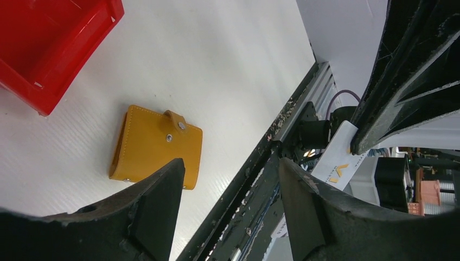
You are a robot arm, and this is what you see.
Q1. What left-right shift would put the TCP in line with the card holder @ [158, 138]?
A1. Left 8.1 centimeters.

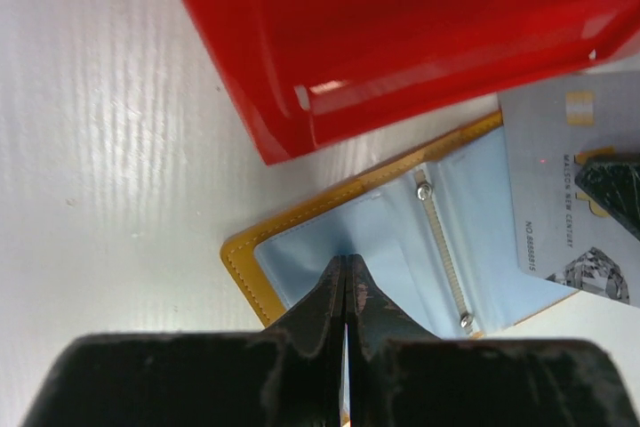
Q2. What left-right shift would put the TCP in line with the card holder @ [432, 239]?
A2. Right 3.6 centimeters.

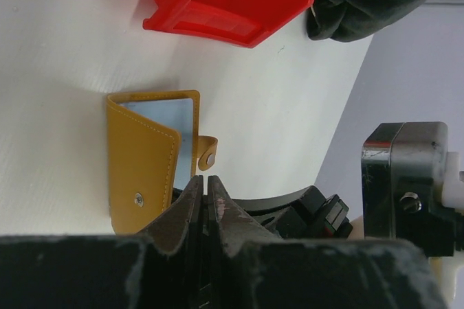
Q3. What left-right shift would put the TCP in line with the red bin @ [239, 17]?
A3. Right 2.5 centimeters.

